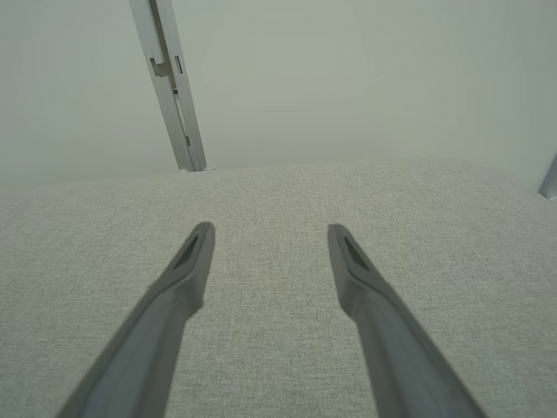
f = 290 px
Give me the range from the camera to the spot at pixel (25, 84). Answer: 60.0 cm
the depth at the spot at pixel (38, 91)? Answer: 61.0 cm
What depth does the camera see the spot at pixel (73, 86) at? Answer: 61.0 cm
Report the depth value at the spot at pixel (175, 183). Answer: 40.3 cm
